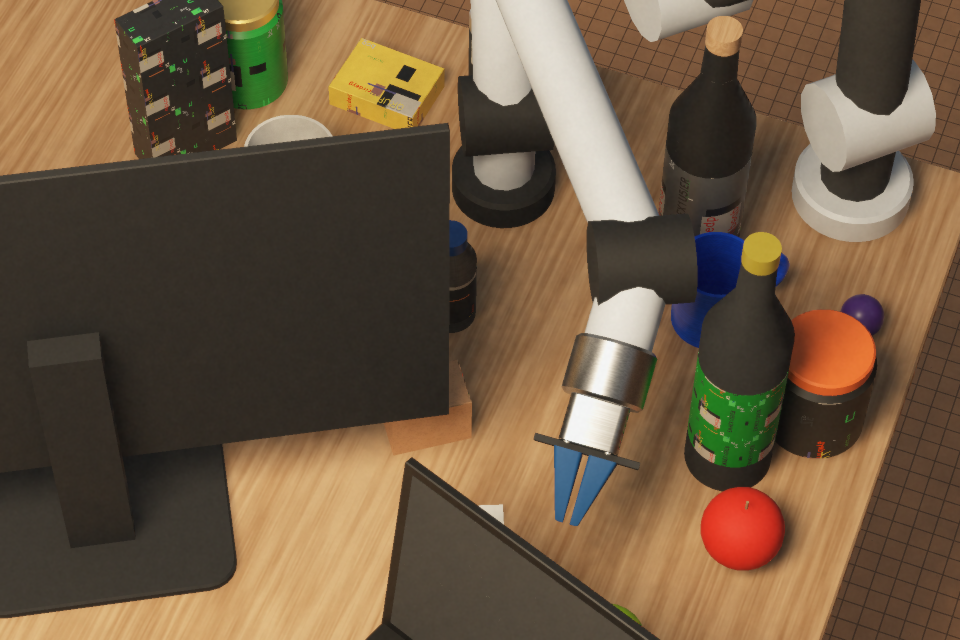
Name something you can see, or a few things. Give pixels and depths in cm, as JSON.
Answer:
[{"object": "ball", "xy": [865, 311], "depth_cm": 229.4}]

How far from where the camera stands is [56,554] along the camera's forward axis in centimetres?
217.2

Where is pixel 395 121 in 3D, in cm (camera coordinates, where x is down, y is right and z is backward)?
(-18.9, -8.0, -244.8)

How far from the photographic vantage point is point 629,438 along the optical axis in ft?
7.408

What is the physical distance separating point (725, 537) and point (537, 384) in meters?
0.248

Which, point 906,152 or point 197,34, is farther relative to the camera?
point 906,152

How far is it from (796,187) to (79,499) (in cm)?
73.2

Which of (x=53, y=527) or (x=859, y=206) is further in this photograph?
(x=859, y=206)

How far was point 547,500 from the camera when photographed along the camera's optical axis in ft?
7.284

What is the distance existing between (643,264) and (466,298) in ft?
0.891

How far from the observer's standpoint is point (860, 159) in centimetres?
229.3

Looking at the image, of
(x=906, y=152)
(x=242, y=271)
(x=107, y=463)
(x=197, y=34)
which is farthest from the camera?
(x=906, y=152)

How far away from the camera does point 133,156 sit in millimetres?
2436

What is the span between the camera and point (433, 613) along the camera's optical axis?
2073mm

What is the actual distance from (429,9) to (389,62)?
98.6 cm

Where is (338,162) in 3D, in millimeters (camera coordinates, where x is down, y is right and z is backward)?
(-114, -102, -1858)

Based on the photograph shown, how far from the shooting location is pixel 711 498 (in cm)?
222.3

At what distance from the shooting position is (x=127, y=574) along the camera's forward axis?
7.090ft
